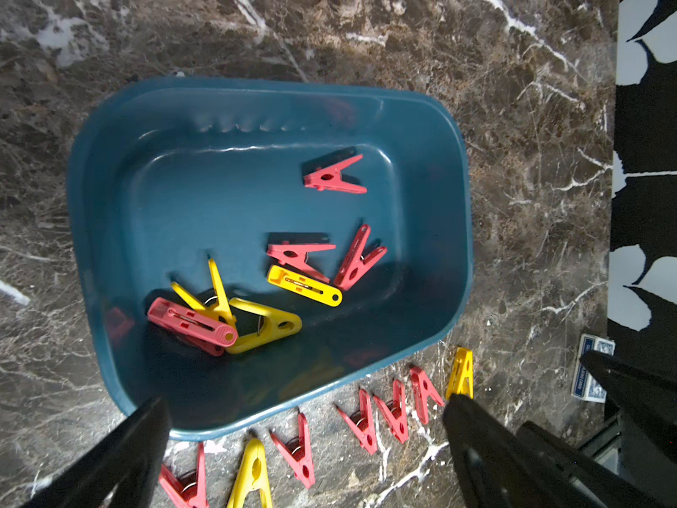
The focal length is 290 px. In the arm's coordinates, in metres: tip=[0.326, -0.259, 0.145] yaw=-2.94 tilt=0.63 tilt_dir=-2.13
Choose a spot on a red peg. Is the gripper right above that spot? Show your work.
Red peg: pixel (362, 427)
Spot straight below the gripper: (233, 325)
Offset right in the image ≈ 0.119 m
Offset up in the image ≈ -0.110 m
Image right, in the arm's axes = (cos(yaw), sin(yaw)) = (cos(-2.94), sin(-2.94)) = (-0.980, -0.200)
Image up, in the arm's axes = (-sin(yaw), cos(yaw)) = (0.200, -0.980)
Move = offset right × image right + offset up × image up = 0.119 × (-0.980, -0.200) + (-0.110) × (0.200, -0.980) = (-0.139, 0.084) m
Goal = tip + move = (0.326, -0.259) + (-0.139, 0.084) = (0.187, -0.175) m
Distance to move = √((-0.139)² + 0.084²) = 0.162 m
Lined up (within 0.02 m)? 0.162 ≥ 0.02, so no
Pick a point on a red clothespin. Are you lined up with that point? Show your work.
Red clothespin: pixel (300, 461)
Spot straight below the gripper: (233, 325)
Offset right in the image ≈ 0.055 m
Offset up in the image ≈ -0.115 m
Image right, in the arm's axes = (cos(yaw), sin(yaw)) = (cos(-2.94), sin(-2.94)) = (-0.980, -0.200)
Image up, in the arm's axes = (-sin(yaw), cos(yaw)) = (0.200, -0.980)
Move = offset right × image right + offset up × image up = 0.055 × (-0.980, -0.200) + (-0.115) × (0.200, -0.980) = (-0.077, 0.102) m
Goal = tip + move = (0.326, -0.259) + (-0.077, 0.102) = (0.249, -0.157) m
Distance to move = √((-0.077)² + 0.102²) = 0.128 m
Lined up (within 0.02 m)? 0.128 ≥ 0.02, so no
